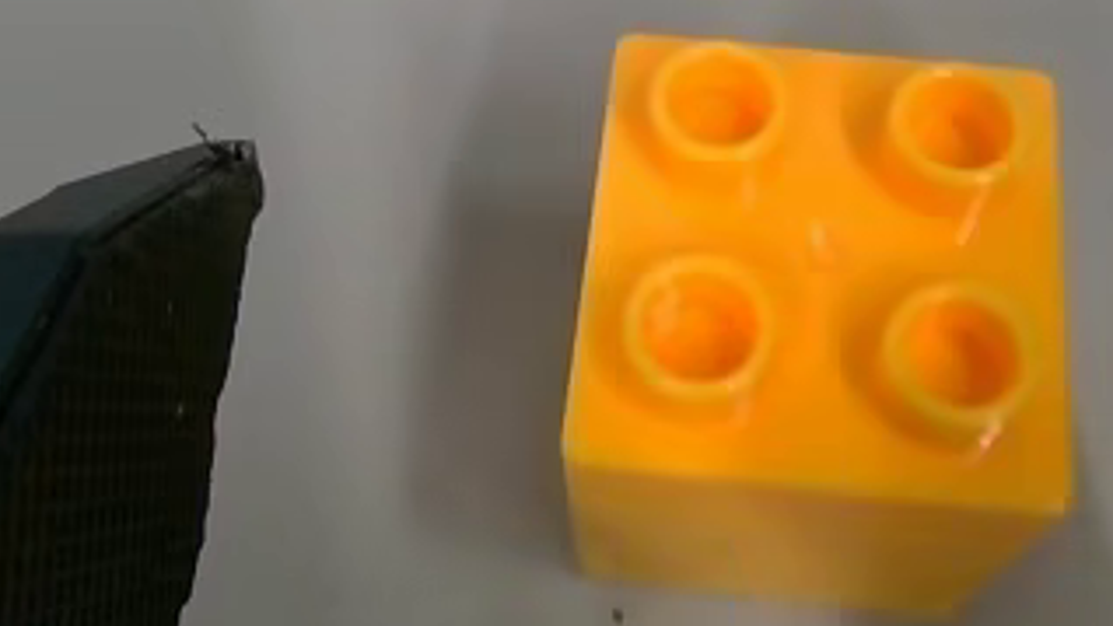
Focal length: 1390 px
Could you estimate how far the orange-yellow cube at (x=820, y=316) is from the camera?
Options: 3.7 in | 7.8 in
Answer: 3.7 in
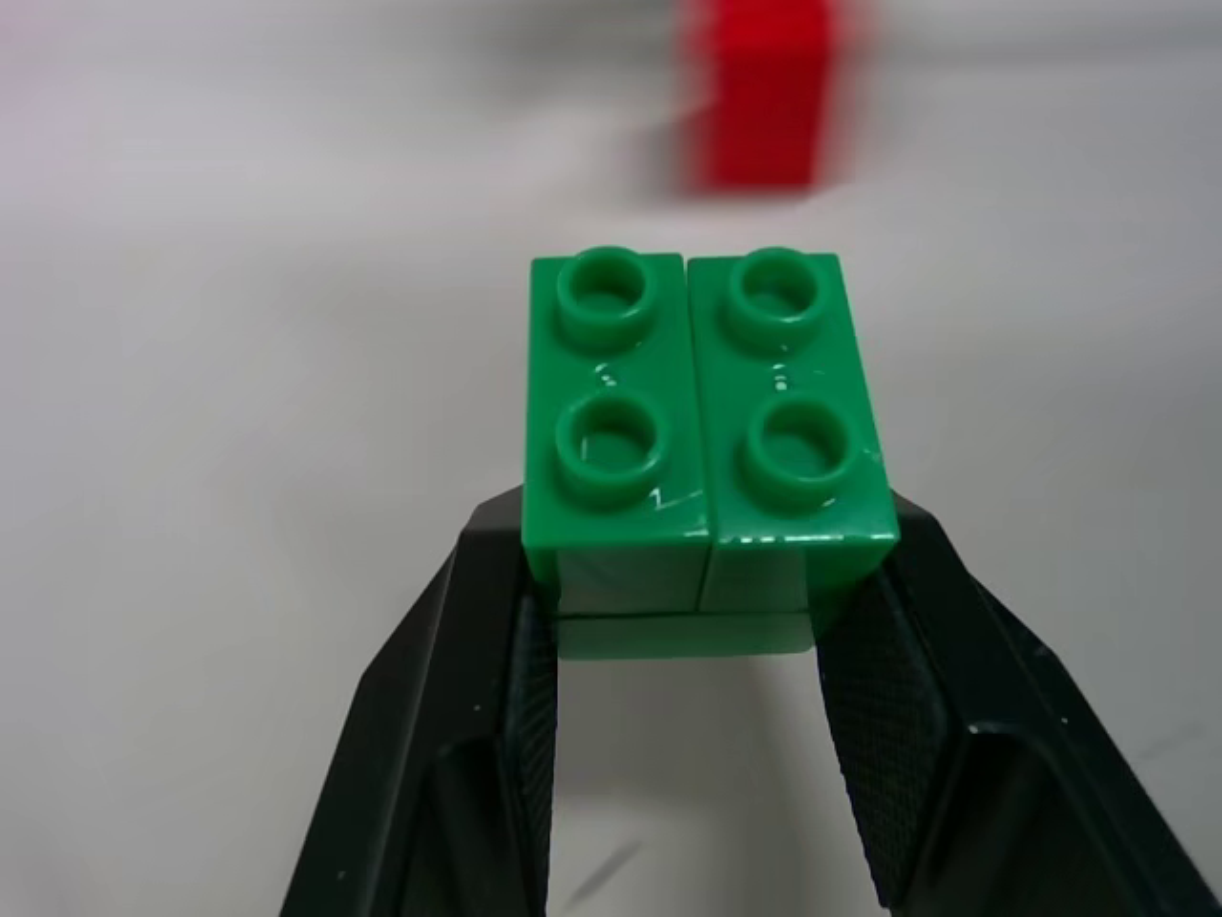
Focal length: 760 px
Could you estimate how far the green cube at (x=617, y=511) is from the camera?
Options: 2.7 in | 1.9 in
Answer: 2.7 in
